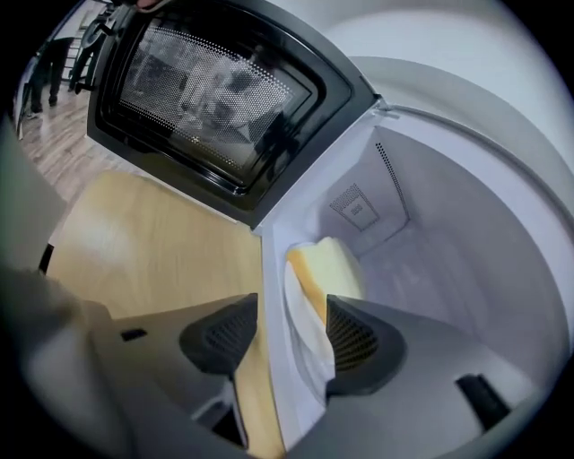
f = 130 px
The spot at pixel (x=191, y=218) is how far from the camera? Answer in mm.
161 millimeters or so.
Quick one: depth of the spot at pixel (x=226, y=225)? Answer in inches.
It's 7.6 inches away.
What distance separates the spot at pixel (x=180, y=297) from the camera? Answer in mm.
I'd estimate 108 millimeters.
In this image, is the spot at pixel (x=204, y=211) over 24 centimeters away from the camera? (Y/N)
N.
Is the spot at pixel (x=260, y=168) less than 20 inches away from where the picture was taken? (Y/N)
Y.
